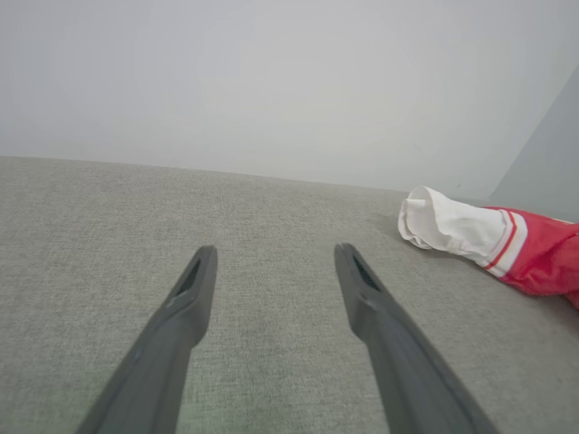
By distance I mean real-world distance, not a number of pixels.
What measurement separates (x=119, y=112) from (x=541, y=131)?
799 millimetres

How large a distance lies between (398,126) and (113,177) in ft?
1.519

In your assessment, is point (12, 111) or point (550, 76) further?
point (550, 76)

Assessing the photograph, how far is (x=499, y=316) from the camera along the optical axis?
0.228 m

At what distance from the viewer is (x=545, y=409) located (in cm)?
17.5

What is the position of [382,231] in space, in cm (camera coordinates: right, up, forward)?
(8.8, -1.4, 29.3)

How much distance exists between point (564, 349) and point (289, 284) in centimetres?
20.4

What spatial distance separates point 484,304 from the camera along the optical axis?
0.771ft

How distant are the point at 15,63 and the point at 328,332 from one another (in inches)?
18.64

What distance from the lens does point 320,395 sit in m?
0.154

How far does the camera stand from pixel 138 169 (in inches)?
12.41

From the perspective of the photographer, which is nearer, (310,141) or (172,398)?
(172,398)

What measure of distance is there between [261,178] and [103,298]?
0.693ft

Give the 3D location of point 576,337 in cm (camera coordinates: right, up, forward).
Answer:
(21.9, -9.2, 22.8)

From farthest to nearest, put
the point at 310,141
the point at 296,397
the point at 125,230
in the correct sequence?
1. the point at 310,141
2. the point at 125,230
3. the point at 296,397

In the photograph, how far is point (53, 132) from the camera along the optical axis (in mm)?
394

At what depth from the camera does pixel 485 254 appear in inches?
10.42

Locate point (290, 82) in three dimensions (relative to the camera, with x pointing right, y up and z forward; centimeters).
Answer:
(0.0, 20.1, 44.0)

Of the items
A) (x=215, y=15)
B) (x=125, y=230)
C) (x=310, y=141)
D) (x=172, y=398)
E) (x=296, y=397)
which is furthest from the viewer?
(x=310, y=141)

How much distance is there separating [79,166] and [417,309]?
345 mm

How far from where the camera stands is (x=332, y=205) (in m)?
0.317

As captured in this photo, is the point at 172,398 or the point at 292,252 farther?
the point at 292,252

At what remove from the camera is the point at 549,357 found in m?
0.206
